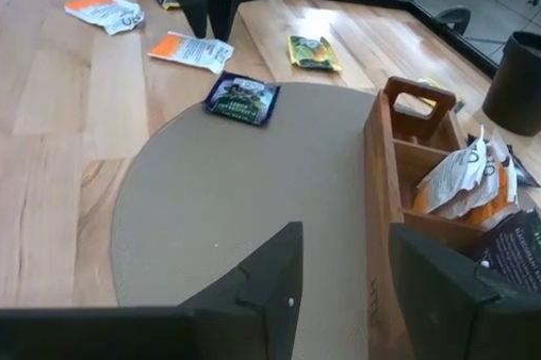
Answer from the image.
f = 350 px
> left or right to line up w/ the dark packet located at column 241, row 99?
left
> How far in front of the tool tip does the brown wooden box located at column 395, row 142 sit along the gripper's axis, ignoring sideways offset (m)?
0.178 m
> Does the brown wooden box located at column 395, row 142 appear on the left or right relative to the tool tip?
right
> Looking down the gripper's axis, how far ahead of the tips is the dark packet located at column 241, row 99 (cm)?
25.4 cm
